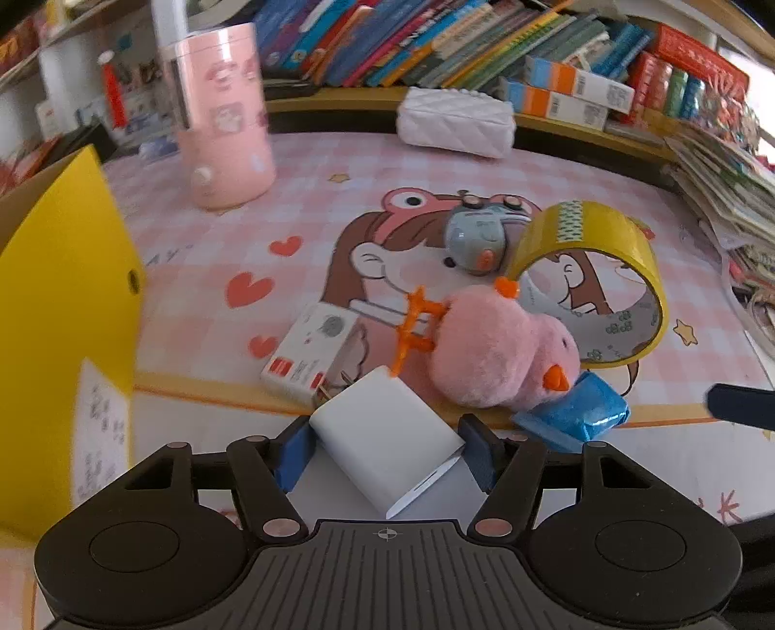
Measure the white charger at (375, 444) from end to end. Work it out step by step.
Real span ≈ 4.1 cm
Edges: (343, 472), (424, 402)
Apparent span = √((424 - 343)² + (472 - 402)²) = 107 px
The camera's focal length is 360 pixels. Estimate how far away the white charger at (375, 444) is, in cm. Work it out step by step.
Depth = focal length × real span / apparent span = 360 × 4.1 / 107 = 13.8 cm
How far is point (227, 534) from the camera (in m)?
0.055
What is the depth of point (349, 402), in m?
0.140
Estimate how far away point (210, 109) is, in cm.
21.4
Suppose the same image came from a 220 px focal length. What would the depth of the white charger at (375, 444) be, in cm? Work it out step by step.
Depth = focal length × real span / apparent span = 220 × 4.1 / 107 = 8.4 cm
